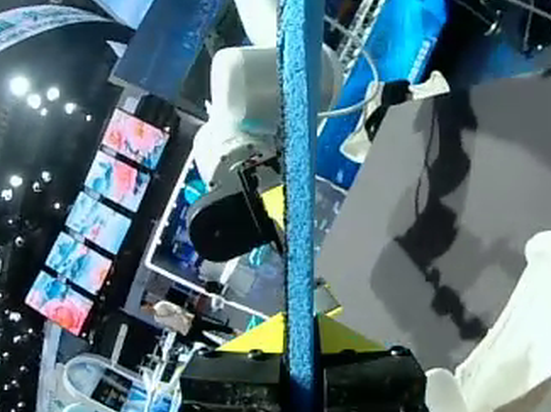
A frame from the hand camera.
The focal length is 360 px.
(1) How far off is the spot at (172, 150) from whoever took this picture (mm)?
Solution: 6264 millimeters.
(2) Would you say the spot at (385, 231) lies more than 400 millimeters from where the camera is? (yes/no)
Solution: Yes.
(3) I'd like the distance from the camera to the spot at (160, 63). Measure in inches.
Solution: 90.9 inches.
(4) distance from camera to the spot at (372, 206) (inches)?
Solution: 31.0 inches.
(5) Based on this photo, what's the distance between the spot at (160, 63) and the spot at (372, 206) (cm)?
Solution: 209.6 centimeters.
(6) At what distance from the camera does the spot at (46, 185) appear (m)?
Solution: 5.580 meters.
